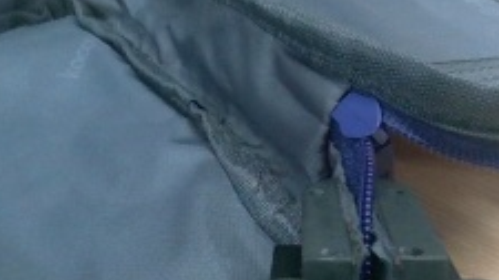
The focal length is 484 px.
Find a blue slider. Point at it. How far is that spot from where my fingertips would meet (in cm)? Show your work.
Where the fingertips would meet: at (350, 218), depth ~ 11.2 cm
Blue slider: at (358, 116), depth ~ 10.8 cm
Forward = object depth - fingertip depth = 10.8 - 11.2 = -0.4 cm
Right of the fingertips ~ 0.2 cm
Down from the fingertips ~ -2.3 cm
Total distance = sqrt(forward**2 + right**2 + down**2) = sqrt((-0.4)**2 + 0.2**2 + (-2.3)**2) = 2.3 cm
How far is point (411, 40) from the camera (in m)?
0.108
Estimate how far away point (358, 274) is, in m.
0.078
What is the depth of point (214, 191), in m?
0.148
